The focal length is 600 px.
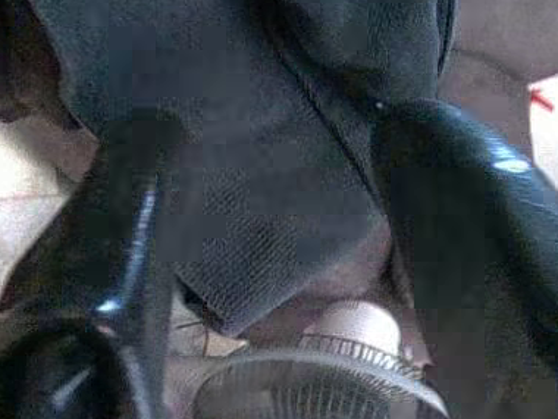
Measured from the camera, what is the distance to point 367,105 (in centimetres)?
12.7

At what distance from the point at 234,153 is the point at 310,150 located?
17 millimetres

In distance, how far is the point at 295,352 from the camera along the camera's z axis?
617 millimetres

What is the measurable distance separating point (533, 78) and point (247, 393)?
80.9 centimetres

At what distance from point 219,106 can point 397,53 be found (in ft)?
0.118

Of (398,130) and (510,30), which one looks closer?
(398,130)

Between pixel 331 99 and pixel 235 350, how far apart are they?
552mm

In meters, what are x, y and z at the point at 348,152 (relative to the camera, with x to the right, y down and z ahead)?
(0.015, -0.013, 0.132)

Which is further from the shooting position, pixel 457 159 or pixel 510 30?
pixel 510 30

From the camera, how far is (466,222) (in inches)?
2.85

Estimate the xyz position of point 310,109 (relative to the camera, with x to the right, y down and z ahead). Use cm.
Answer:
(0.6, -2.1, 12.8)

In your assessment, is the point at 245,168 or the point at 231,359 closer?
the point at 245,168

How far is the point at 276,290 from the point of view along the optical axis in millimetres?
138

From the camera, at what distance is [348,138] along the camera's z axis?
131 millimetres

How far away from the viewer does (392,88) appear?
123mm

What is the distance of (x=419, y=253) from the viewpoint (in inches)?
3.31

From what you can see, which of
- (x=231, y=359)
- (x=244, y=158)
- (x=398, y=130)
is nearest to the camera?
(x=398, y=130)

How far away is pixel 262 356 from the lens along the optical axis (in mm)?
624

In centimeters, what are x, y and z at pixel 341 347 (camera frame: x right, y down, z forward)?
(6.3, 14.4, 64.7)

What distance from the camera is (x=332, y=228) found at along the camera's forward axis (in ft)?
0.446

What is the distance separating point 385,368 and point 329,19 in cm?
56.0

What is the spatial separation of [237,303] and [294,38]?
5.9 cm

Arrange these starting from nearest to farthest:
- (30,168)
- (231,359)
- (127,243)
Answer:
(127,243), (231,359), (30,168)
